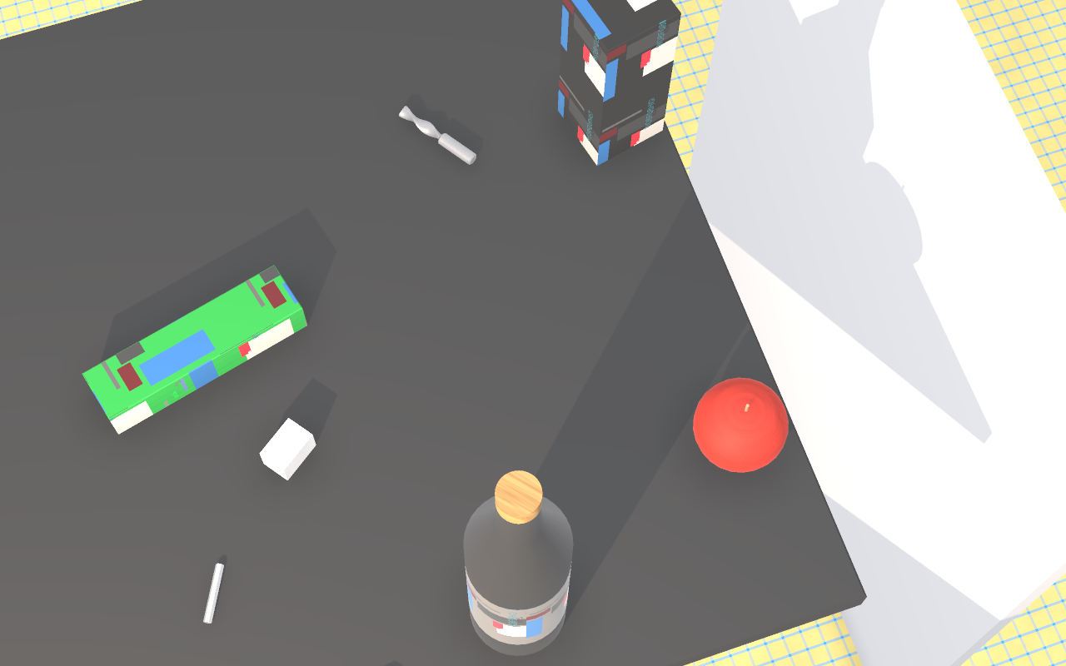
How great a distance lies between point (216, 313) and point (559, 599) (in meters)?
0.390

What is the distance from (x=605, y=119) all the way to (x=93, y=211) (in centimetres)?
44.9

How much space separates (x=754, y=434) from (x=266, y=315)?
408 millimetres

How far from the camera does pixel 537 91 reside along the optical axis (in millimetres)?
1548

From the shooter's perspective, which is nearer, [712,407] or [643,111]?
[712,407]

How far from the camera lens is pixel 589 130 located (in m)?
1.487

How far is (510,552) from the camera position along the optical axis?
1.147m

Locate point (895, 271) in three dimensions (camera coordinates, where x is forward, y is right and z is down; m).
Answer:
(1.678, 0.352, -0.059)

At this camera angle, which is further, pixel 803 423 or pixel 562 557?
pixel 803 423

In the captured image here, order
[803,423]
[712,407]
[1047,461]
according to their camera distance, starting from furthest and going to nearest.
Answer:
[803,423], [1047,461], [712,407]

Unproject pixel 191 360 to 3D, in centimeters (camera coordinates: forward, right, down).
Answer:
(140.4, -27.7, 2.3)

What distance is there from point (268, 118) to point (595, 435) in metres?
0.412

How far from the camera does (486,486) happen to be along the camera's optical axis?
4.608 feet

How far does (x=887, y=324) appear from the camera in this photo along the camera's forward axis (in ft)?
5.731

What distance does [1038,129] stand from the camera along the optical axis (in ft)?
8.348

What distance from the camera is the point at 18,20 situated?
2.600 metres

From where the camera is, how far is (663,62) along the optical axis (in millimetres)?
1417
